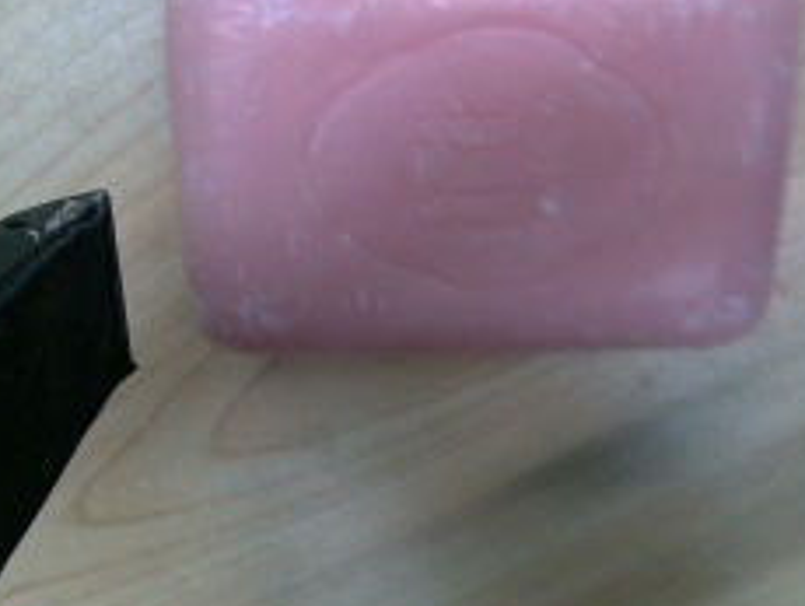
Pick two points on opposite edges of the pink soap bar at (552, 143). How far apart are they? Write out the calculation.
Physical size ≈ 7.4 cm
Edge pixels: (176, 143), (785, 143)
Size in pixels = 785 − 176 = 609 px
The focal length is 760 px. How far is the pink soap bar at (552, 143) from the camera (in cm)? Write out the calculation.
Distance from the camera = focal length × physical size ÷ size in pixels = 760 × 7.4 ÷ 609 = 9.2 cm
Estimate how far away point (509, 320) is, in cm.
9.5
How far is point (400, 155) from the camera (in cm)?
9.0
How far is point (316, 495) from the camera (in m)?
0.132
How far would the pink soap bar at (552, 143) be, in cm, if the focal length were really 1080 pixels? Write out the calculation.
Distance from the camera = focal length × physical size ÷ size in pixels = 1080 × 7.4 ÷ 609 = 13.1 cm
